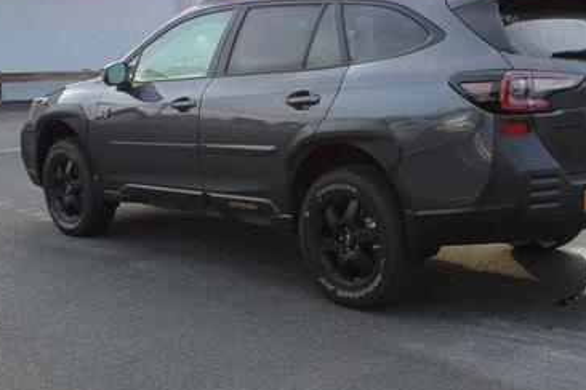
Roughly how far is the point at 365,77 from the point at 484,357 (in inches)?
64.4

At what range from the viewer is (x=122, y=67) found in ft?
22.2

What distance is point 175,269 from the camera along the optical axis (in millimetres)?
6352

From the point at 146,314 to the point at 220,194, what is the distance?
0.99 meters

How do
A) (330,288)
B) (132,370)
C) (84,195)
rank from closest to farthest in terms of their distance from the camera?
(132,370)
(330,288)
(84,195)

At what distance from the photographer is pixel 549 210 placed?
4.62 m

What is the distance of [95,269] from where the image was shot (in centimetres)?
642

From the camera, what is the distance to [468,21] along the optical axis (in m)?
4.84

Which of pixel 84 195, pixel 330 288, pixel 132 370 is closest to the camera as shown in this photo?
pixel 132 370

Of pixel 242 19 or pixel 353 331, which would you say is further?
pixel 242 19

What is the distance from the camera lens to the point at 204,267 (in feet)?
20.9

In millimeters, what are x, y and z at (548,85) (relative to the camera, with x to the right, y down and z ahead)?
(1285, -552, 4636)

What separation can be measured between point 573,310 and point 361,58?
185 centimetres

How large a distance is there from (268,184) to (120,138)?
152cm

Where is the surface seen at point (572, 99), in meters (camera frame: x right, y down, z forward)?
(1.44, -0.49, 4.73)

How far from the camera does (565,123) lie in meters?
4.71

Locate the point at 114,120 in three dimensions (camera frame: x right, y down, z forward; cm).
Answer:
(-126, -53, 675)

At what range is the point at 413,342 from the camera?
4755 mm

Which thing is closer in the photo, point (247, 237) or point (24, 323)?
point (24, 323)

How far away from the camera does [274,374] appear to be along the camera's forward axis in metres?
4.38

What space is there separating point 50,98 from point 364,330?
12.3 feet

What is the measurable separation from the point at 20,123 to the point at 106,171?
35.0ft
